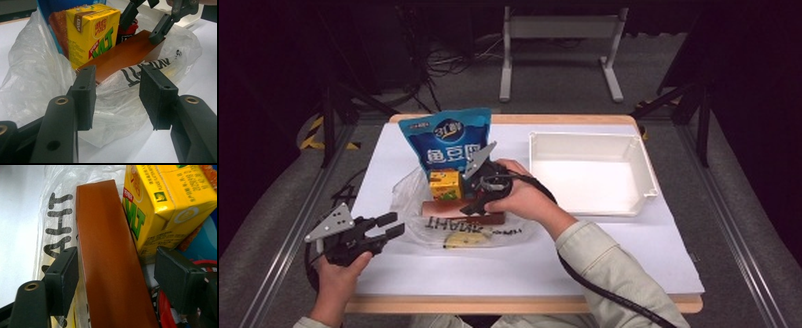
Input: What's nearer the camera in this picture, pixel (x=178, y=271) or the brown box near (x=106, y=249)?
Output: pixel (x=178, y=271)
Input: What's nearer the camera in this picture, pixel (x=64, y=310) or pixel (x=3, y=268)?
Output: pixel (x=64, y=310)
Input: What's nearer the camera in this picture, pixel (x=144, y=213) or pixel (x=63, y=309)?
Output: pixel (x=63, y=309)
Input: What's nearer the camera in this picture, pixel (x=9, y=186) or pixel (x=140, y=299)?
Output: pixel (x=140, y=299)
